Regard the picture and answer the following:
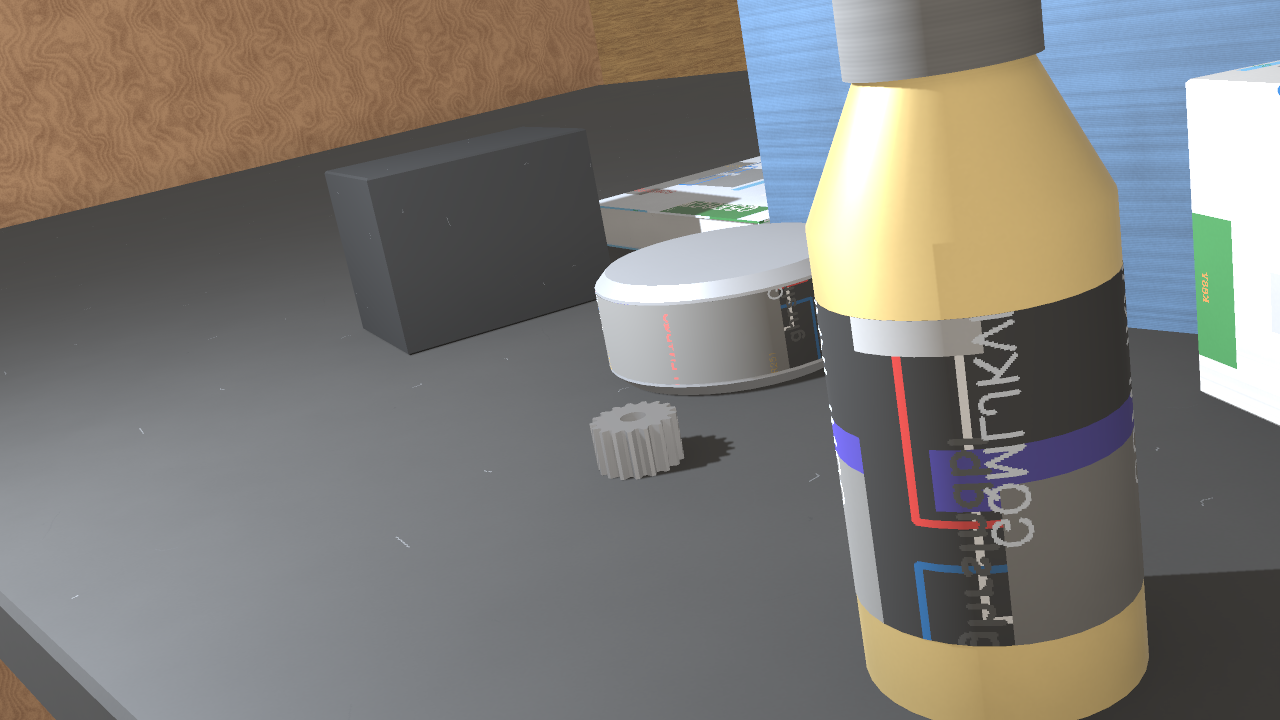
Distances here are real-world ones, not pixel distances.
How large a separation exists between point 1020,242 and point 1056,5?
21.0cm

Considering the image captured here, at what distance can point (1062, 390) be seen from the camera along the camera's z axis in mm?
178

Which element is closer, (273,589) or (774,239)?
(273,589)

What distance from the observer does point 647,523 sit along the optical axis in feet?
0.962

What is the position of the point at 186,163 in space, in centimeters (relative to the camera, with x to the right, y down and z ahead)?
(-52.5, -22.7, 142.9)

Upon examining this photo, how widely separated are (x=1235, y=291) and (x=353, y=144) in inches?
54.51

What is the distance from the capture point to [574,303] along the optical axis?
0.514 m

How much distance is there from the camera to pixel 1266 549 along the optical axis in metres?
0.232

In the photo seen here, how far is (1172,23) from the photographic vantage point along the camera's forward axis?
329 mm

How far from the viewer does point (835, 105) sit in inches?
16.72

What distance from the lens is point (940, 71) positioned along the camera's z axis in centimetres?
17.3

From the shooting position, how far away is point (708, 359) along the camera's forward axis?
1.208 ft

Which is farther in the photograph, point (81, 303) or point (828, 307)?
point (81, 303)

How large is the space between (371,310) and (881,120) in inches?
14.61

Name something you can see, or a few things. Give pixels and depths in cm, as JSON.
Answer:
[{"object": "box", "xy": [471, 234], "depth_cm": 48.8}, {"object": "gear", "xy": [637, 440], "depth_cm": 32.0}]

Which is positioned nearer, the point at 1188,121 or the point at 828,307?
the point at 828,307

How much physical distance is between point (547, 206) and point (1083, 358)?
34.4 centimetres

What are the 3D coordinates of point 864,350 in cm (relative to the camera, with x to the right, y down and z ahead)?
(3.4, -0.1, 18.5)
